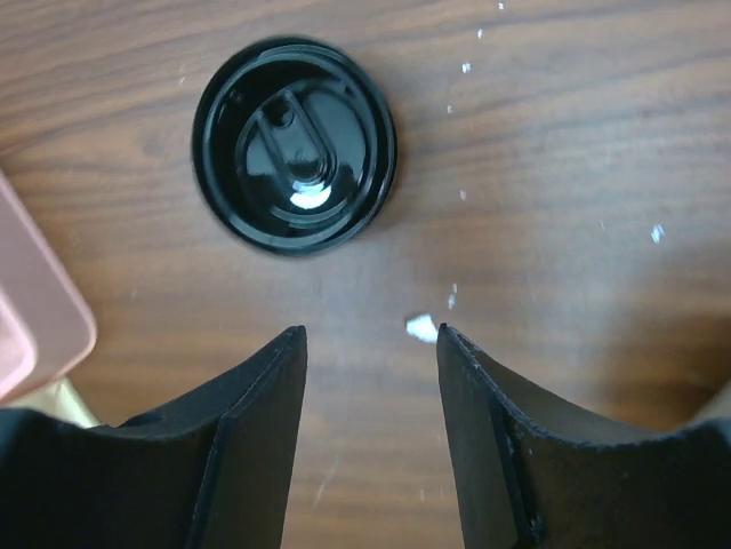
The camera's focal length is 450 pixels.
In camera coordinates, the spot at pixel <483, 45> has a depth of 191 millimeters.
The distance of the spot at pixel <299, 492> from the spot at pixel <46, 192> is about 232 millimeters.
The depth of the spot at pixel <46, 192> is 259 millimeters.
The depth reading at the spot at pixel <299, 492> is 274 millimeters.
